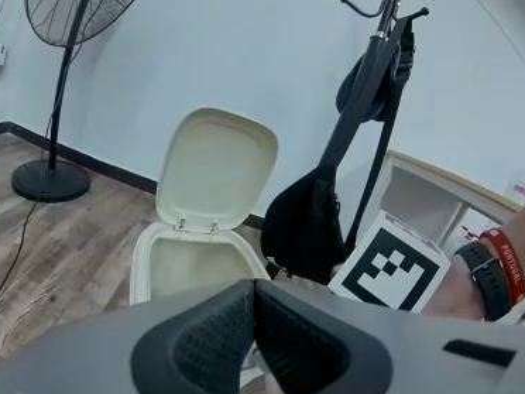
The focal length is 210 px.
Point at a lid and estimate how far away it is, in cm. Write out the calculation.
Position in the image: (220, 157)
Opposite edges: (167, 157), (261, 189)
Apparent size = √((261 - 167)² + (189 - 157)²) = 99 px
Actual size ≈ 18.5 cm
Distance = focal length × actual size / apparent size = 210 × 18.5 / 99 = 39.2 cm
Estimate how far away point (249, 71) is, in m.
1.109
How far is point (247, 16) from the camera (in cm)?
101.8
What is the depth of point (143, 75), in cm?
107.3
